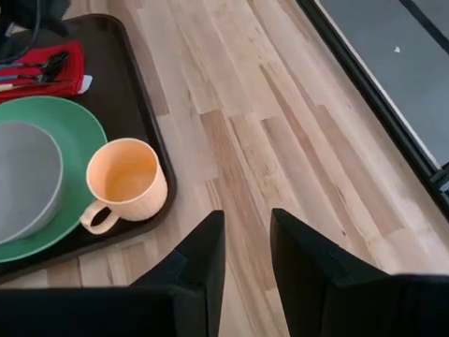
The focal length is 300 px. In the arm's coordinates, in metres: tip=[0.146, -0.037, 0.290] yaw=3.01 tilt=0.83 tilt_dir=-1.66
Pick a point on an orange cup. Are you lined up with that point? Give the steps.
Orange cup: pixel (127, 183)
Where the gripper would land if lowered straight down: (237, 293)
Gap right in the image ≈ -0.146 m
Gap up in the image ≈ 0.138 m
Image right, in the arm's axes = (cos(yaw), sin(yaw)) = (cos(3.01), sin(3.01)) = (-0.991, 0.131)
Image up, in the arm's axes = (-sin(yaw), cos(yaw)) = (-0.131, -0.991)
Move = gap right * image right + gap up * image up = -0.146 * (-0.991, 0.131) + 0.138 * (-0.131, -0.991) = (0.127, -0.156) m
Goal = tip + move = (0.146, -0.037) + (0.127, -0.156) = (0.273, -0.193) m
Distance to move = sqrt(0.127^2 + (-0.156)^2) = 0.201 m
Lined up (within 0.02 m)? 0.201 >= 0.02, so no
